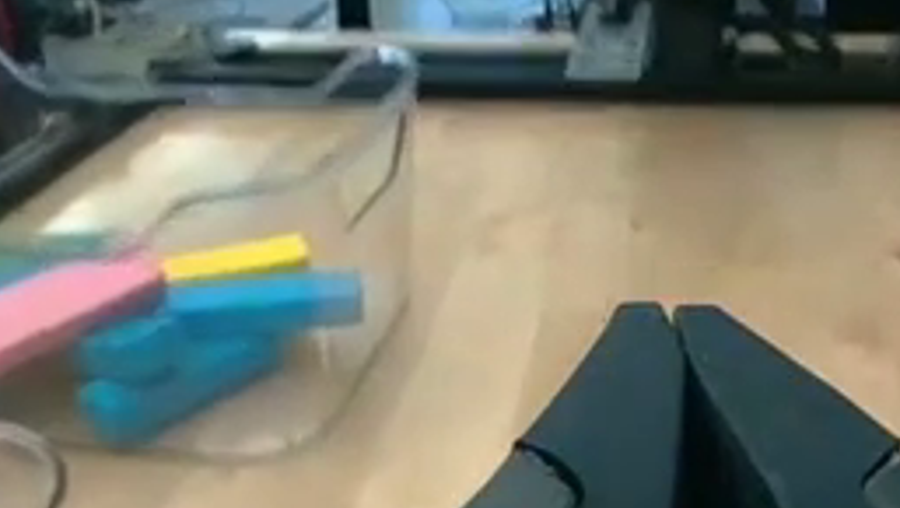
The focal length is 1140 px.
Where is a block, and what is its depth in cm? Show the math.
Pixel: (134, 411)
Edges: (88, 423), (286, 352)
Size in the image = √((286 − 88)² + (423 − 352)²) = 210 px
Real size ≈ 7.8 cm
Distance = focal length × real size / size in the image = 1140 × 7.8 / 210 = 42.3 cm
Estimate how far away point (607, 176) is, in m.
0.639
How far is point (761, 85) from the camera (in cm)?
74.2
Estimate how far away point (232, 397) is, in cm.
43.6
